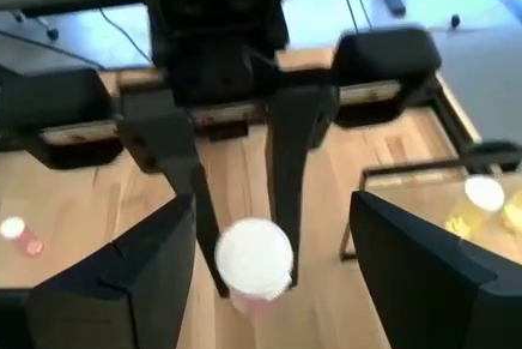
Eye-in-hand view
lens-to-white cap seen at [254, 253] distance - 13cm
